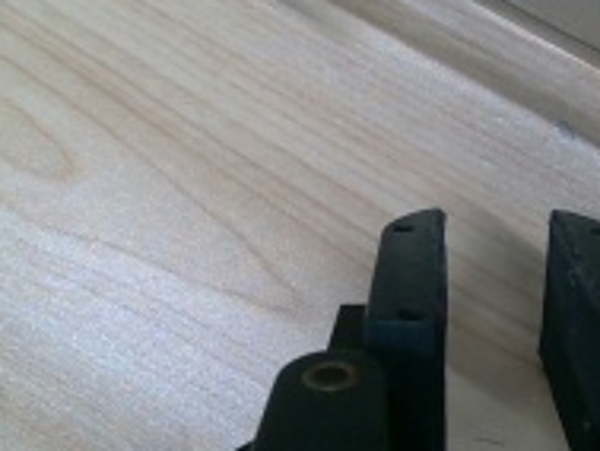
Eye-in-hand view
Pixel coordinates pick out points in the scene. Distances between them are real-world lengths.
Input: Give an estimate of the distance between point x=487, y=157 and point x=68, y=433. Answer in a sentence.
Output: The Euclidean distance from point x=487, y=157 to point x=68, y=433 measures 8.6 centimeters.
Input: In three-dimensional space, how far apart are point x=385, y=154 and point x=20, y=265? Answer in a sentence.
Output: The actual distance between point x=385, y=154 and point x=20, y=265 is close to 6.8 centimeters.
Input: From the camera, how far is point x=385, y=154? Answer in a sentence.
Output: Point x=385, y=154 appears at a camera distance of 11.8 centimeters.
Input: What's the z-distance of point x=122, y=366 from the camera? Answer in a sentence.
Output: In this image, the depth of point x=122, y=366 is roughly 12.6 centimeters.
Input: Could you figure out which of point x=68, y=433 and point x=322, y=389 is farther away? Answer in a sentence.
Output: Checking point x=68, y=433 against point x=322, y=389, the farther from the camera turns out to be point x=68, y=433.
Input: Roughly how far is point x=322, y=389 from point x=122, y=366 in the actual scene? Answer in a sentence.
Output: The direct distance between point x=322, y=389 and point x=122, y=366 works out to 6.6 centimeters.
